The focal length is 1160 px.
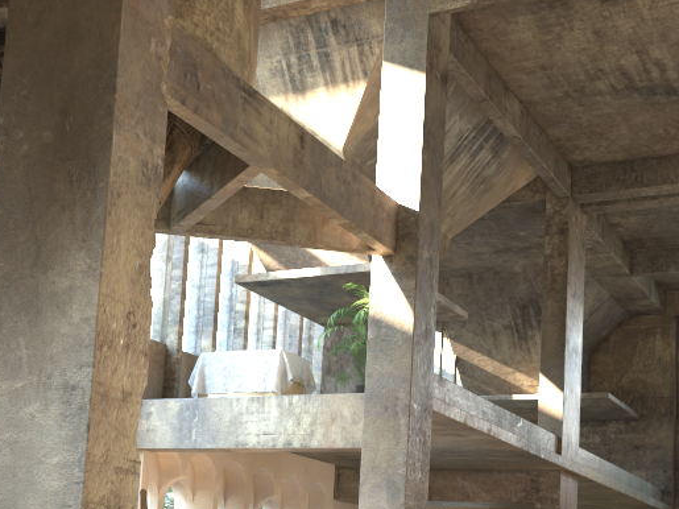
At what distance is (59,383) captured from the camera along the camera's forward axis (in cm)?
775

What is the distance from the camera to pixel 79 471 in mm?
7483

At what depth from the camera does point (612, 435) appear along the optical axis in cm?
2933

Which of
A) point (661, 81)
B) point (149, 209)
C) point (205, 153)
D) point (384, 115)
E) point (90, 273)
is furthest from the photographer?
point (661, 81)

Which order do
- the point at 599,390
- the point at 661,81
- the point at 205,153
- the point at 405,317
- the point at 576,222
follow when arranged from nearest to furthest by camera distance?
1. the point at 205,153
2. the point at 405,317
3. the point at 661,81
4. the point at 576,222
5. the point at 599,390

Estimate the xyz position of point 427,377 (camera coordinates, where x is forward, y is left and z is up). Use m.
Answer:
(14.61, -1.11, -1.54)

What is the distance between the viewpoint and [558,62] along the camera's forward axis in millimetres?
17976

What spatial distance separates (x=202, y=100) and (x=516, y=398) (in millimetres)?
17851

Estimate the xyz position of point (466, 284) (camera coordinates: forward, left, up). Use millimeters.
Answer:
(27120, -2876, -714)

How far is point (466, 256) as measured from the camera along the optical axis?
25655 mm

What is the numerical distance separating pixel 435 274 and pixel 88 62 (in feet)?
24.6

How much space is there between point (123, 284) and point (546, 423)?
14.0 m

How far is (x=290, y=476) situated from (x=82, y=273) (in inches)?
506

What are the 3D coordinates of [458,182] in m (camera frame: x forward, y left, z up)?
(20.12, -1.96, 1.15)

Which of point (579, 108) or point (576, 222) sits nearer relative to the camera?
point (579, 108)

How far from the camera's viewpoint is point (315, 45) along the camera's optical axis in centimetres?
1691

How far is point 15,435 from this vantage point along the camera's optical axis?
7809mm

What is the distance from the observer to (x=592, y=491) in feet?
77.8

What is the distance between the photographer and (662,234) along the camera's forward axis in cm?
2542

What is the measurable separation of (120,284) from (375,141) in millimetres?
10109

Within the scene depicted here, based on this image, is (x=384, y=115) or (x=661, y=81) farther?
(x=661, y=81)

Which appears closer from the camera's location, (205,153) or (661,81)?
(205,153)

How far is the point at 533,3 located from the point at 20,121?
9.44 meters
